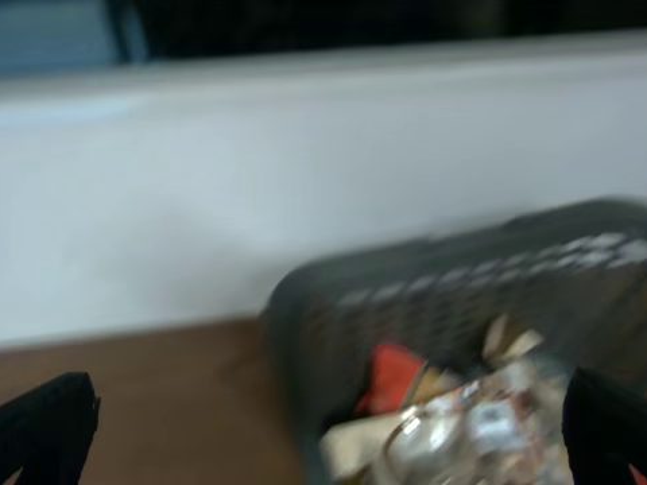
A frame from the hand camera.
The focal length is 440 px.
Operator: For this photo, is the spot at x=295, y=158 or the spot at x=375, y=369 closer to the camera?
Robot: The spot at x=375, y=369
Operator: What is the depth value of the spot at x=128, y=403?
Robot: 0.578 meters
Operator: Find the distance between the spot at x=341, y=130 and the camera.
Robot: 0.501 meters
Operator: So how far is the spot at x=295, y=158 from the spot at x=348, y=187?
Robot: 0.084 meters
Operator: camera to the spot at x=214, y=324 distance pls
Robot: 0.678 meters
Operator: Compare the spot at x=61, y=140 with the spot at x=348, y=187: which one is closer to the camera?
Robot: The spot at x=61, y=140
